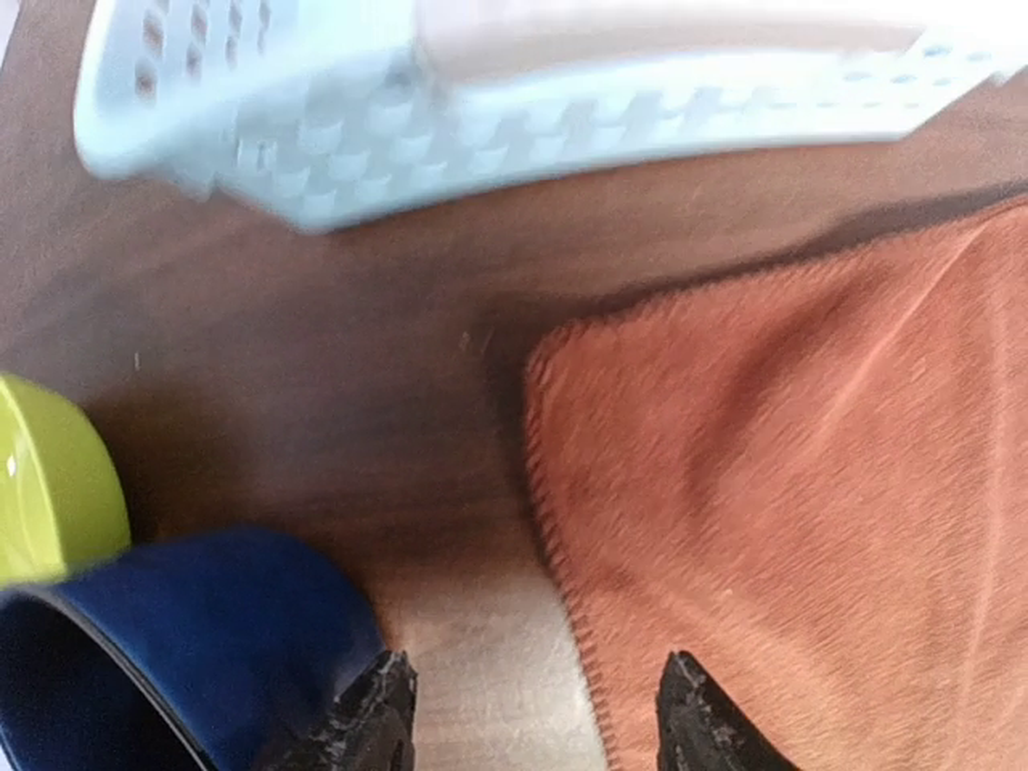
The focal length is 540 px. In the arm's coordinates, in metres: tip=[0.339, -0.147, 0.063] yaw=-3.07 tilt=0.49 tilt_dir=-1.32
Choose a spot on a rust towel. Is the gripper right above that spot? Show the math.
Rust towel: at (779, 456)
Going straight down, the gripper lands at: (550, 601)
Error right in the picture ≈ 0.063 m
Error up in the picture ≈ 0.040 m
Picture right, in the arm's axes = (cos(yaw), sin(yaw)) = (cos(-3.07), sin(-3.07)) = (-0.997, -0.072)
Picture up, in the arm's axes = (-sin(yaw), cos(yaw)) = (0.072, -0.997)
Move = error right × picture right + error up × picture up = 0.063 × (-0.997, -0.072) + 0.040 × (0.072, -0.997) = (-0.060, -0.044) m
Goal = tip + move = (0.339, -0.147) + (-0.060, -0.044) = (0.279, -0.191) m
Length of the move = √((-0.060)² + (-0.044)²) = 0.074 m
Lined up (within 0.02 m)? 0.074 ≥ 0.02, so no
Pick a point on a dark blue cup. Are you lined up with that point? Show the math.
Dark blue cup: at (190, 654)
Going straight down, the gripper lands at: (550, 601)
Error right in the picture ≈ -0.061 m
Error up in the picture ≈ 0.006 m, after correcting for the viewing angle (in raw pixels, the point is below the landing spot)
Picture right, in the arm's axes = (cos(yaw), sin(yaw)) = (cos(-3.07), sin(-3.07)) = (-0.997, -0.072)
Picture up, in the arm's axes = (-sin(yaw), cos(yaw)) = (0.072, -0.997)
Move = error right × picture right + error up × picture up = -0.061 × (-0.997, -0.072) + 0.006 × (0.072, -0.997) = (0.061, -0.002) m
Goal = tip + move = (0.339, -0.147) + (0.061, -0.002) = (0.400, -0.149) m
Length of the move = √(0.061² + (-0.002)²) = 0.061 m
Lined up (within 0.02 m)? 0.061 ≥ 0.02, so no
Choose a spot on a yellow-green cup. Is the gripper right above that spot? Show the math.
Yellow-green cup: at (61, 501)
Going straight down, the gripper lands at: (550, 601)
Error right in the picture ≈ -0.144 m
Error up in the picture ≈ 0.023 m
Picture right, in the arm's axes = (cos(yaw), sin(yaw)) = (cos(-3.07), sin(-3.07)) = (-0.997, -0.072)
Picture up, in the arm's axes = (-sin(yaw), cos(yaw)) = (0.072, -0.997)
Move = error right × picture right + error up × picture up = -0.144 × (-0.997, -0.072) + 0.023 × (0.072, -0.997) = (0.145, -0.013) m
Goal = tip + move = (0.339, -0.147) + (0.145, -0.013) = (0.484, -0.160) m
Length of the move = √(0.145² + (-0.013)²) = 0.146 m
Lined up (within 0.02 m)? 0.146 ≥ 0.02, so no
